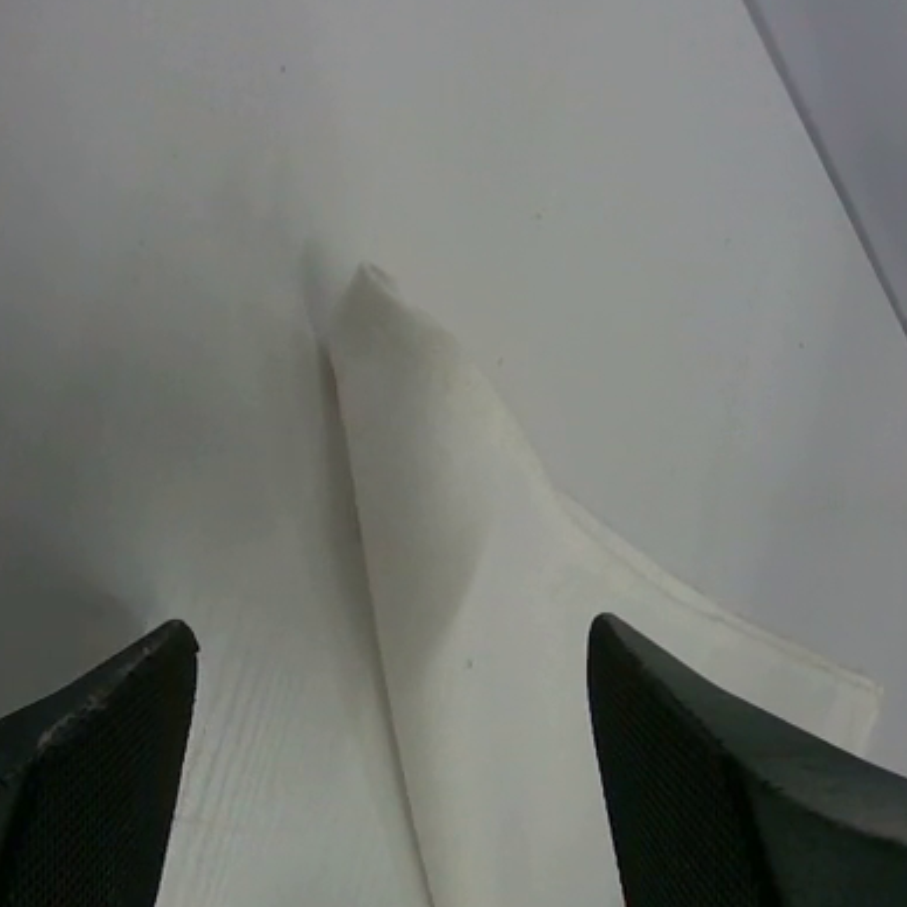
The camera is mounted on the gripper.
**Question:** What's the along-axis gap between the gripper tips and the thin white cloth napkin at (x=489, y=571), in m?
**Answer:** Roughly 0.053 m.

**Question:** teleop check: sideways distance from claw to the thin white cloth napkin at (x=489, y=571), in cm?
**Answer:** 2.6 cm to the right, roughly.

